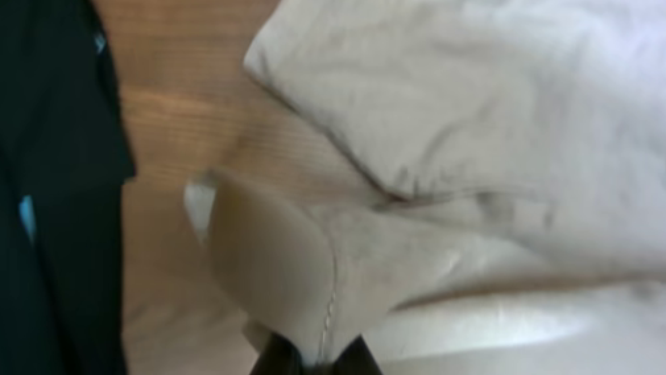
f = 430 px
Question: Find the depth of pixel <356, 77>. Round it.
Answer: 32 centimeters

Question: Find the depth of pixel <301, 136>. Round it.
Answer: 33 centimeters

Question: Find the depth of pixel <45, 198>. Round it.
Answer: 30 centimeters

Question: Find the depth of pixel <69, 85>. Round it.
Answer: 29 centimeters

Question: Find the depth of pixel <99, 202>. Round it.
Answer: 31 centimeters

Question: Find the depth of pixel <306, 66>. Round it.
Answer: 32 centimeters

